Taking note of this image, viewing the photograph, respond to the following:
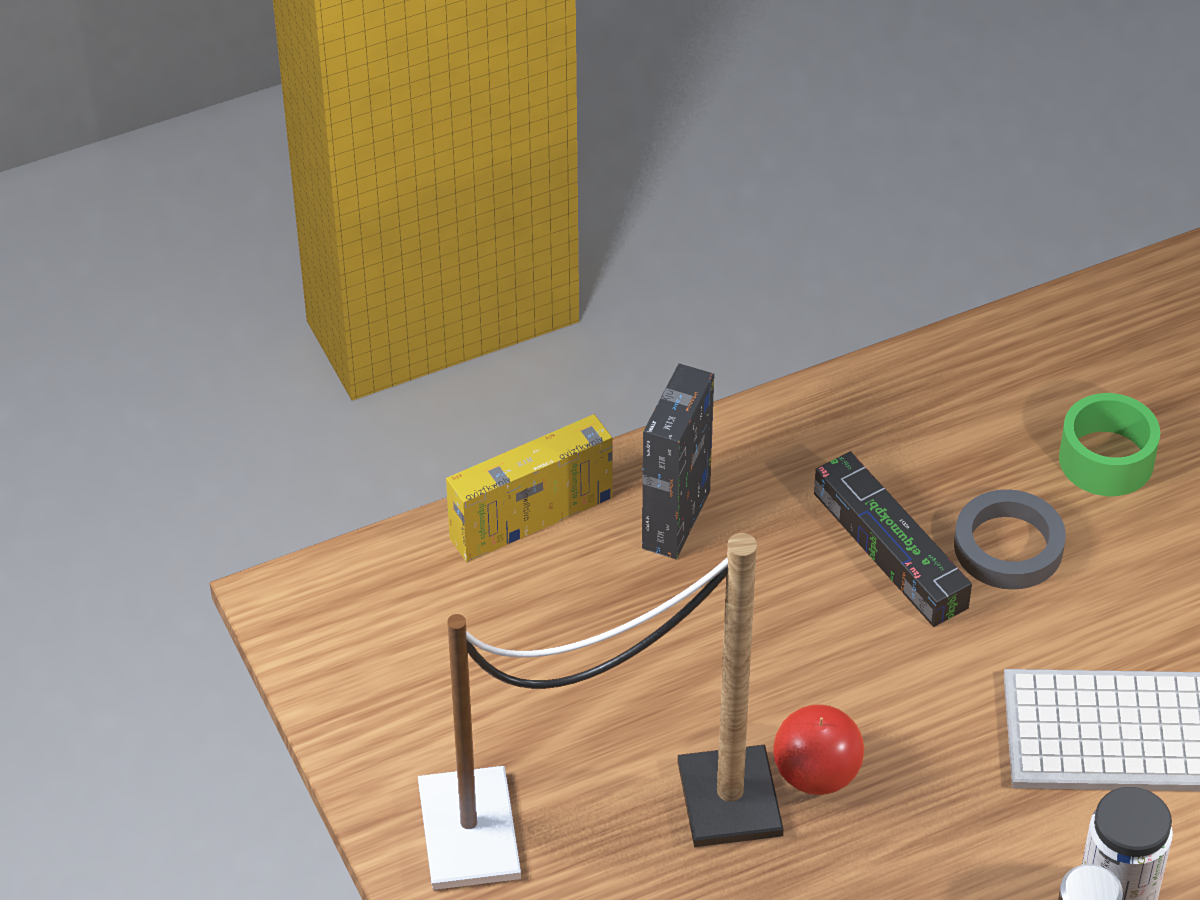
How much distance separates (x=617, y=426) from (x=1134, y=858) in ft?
6.02

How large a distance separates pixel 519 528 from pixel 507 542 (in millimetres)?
19

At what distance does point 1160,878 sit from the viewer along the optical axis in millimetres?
2819

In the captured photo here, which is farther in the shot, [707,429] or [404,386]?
[404,386]

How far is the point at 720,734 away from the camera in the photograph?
2.88 m

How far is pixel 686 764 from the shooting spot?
2.97 m

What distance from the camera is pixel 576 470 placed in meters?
3.13

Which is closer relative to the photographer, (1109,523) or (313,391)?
(1109,523)

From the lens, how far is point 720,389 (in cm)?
456.0

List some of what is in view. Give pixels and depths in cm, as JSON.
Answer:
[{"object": "jar", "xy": [1131, 840], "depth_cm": 276.7}]

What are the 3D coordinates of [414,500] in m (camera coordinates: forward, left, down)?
(4.427, 0.256, 0.070)

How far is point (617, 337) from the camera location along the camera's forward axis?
15.177ft

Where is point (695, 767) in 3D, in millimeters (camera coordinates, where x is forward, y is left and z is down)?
(2966, -88, 294)

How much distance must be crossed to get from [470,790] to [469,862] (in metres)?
0.07

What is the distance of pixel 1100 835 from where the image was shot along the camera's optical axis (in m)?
2.78

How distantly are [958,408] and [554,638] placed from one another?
504 millimetres

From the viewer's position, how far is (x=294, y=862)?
4.04m

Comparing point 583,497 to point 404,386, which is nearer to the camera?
point 583,497
